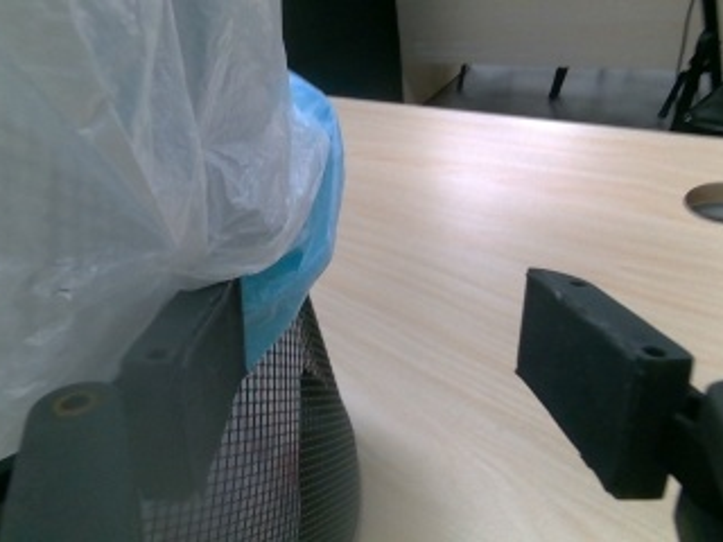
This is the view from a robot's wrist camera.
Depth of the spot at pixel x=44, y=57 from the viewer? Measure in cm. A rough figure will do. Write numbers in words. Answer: Seven centimetres
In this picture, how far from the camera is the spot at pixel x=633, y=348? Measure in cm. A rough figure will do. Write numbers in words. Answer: Seven centimetres
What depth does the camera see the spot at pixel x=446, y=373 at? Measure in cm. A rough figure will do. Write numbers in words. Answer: Twenty-nine centimetres
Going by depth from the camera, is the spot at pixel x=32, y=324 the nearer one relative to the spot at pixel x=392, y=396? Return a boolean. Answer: True
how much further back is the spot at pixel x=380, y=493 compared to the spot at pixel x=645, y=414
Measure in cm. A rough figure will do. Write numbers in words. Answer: Eighteen centimetres
